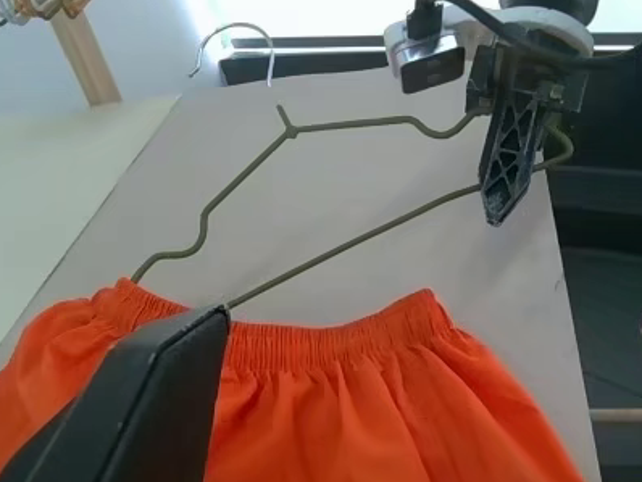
The point at 31,365 appears at a camera distance of 40.4 centimetres.
The segment joining the point at 399,65 and the point at 139,157 has a length of 39.7 centimetres.
Comparing how far the point at 34,247 and the point at 160,334 are from the camera, the nearer is the point at 160,334.
The point at 34,247 and the point at 31,365 sit about 21.2 centimetres from each other.
